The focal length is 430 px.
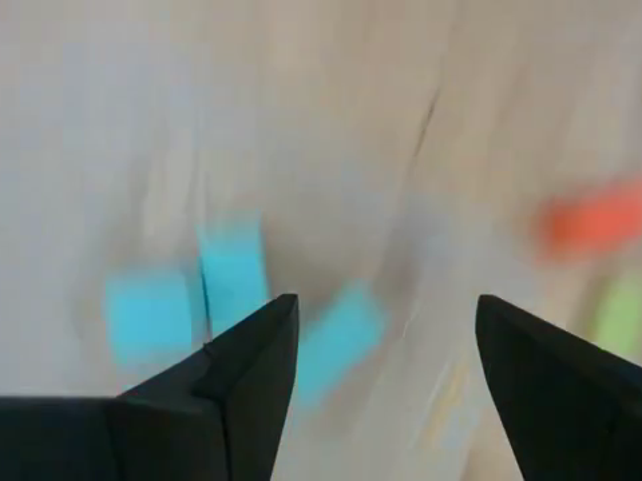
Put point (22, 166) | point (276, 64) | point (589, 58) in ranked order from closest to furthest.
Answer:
1. point (22, 166)
2. point (276, 64)
3. point (589, 58)

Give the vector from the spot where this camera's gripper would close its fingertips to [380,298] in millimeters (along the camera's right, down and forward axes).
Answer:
(20, 15, 153)

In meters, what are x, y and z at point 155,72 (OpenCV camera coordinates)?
(-0.090, -0.092, 0.241)

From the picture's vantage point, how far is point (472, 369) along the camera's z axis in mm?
274

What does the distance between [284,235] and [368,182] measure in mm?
61

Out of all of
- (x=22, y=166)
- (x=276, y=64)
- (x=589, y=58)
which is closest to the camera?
(x=22, y=166)

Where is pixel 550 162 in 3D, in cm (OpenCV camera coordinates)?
(16.0, -5.5, 29.2)

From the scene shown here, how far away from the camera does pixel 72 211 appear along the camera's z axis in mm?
230

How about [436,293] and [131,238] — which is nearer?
[131,238]

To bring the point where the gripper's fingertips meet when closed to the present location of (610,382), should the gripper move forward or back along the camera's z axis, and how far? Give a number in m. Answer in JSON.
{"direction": "back", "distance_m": 0.047}

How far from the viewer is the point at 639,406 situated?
0.06m

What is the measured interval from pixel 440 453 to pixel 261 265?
164mm

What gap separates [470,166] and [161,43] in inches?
7.81

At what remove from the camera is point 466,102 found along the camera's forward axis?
0.28 metres

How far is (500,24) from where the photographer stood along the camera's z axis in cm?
28.7

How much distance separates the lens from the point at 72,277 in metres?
0.23

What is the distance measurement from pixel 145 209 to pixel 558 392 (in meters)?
0.22

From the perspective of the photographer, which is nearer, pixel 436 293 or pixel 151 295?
pixel 151 295

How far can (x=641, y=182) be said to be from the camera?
30.9cm

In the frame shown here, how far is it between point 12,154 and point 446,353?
265 mm

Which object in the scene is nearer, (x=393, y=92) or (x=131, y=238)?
(x=131, y=238)

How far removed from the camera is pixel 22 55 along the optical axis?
0.748 ft

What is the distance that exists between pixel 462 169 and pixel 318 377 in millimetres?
159

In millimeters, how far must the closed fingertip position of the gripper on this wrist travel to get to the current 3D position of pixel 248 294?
148

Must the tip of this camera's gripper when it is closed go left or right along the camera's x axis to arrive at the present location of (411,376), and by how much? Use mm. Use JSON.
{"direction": "right", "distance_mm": 40}

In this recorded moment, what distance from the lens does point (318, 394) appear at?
0.819 ft

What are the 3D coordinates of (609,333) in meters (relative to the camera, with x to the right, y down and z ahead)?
(0.208, 0.067, 0.298)
